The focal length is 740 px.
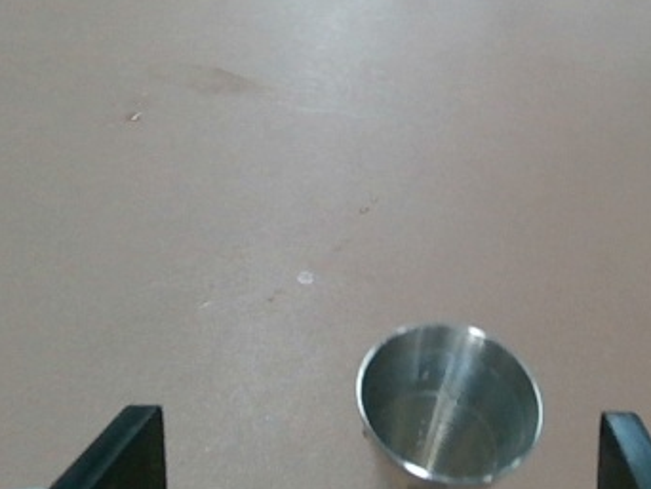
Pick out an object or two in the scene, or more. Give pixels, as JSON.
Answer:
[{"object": "cup", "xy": [436, 457]}]

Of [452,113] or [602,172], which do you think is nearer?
[602,172]

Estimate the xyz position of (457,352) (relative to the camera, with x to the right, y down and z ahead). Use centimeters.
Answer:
(3.7, 3.0, 20.8)

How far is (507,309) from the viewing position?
1.240 ft

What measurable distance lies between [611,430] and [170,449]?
0.21 m

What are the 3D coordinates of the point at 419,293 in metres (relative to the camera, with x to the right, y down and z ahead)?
(0.049, 0.025, 0.381)

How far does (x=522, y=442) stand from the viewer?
192 millimetres

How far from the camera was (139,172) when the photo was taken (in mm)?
436

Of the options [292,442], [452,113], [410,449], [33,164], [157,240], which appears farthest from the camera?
[452,113]

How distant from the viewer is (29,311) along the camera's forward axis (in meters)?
0.36

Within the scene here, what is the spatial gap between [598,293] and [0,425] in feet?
0.94

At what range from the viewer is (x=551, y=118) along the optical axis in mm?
522

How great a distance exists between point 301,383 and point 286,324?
0.114 feet

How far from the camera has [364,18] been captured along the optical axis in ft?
2.03

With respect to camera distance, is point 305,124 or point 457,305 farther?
point 305,124

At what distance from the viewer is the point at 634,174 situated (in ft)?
1.57

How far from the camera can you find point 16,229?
394 millimetres

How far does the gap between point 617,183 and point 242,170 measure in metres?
0.24
